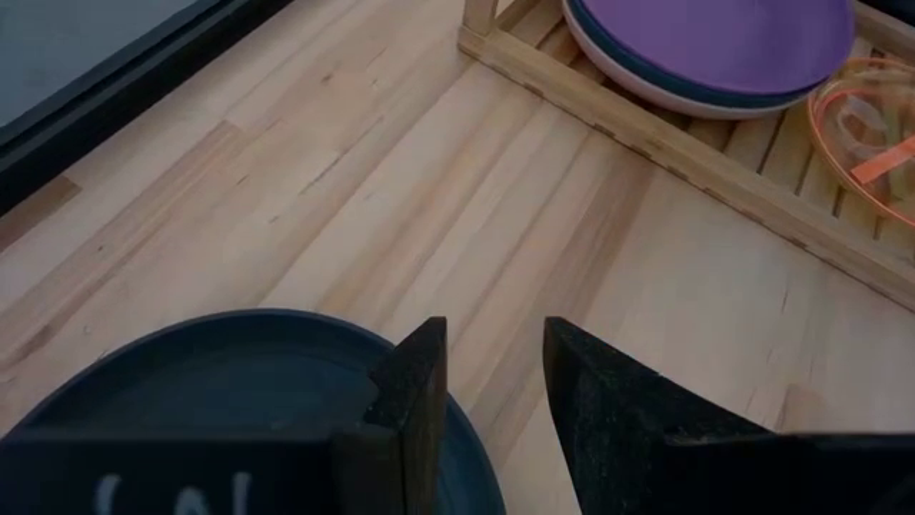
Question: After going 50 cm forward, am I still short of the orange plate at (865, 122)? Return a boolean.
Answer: false

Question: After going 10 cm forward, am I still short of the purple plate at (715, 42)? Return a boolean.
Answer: true

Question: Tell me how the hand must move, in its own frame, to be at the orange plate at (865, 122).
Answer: Shift 11.2 in to the right, 1.5 in up and 10.0 in forward.

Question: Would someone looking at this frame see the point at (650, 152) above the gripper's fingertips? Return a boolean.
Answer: True.

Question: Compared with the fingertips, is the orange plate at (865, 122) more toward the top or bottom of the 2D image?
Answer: The orange plate at (865, 122) is closer to the top edge than the fingertips.

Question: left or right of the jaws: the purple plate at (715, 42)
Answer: I'd say right.

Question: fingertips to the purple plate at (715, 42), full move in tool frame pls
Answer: The TCP reaches the purple plate at (715, 42) after a tool-frame translation of 6.4 in to the right, 3.5 in up and 9.7 in forward.

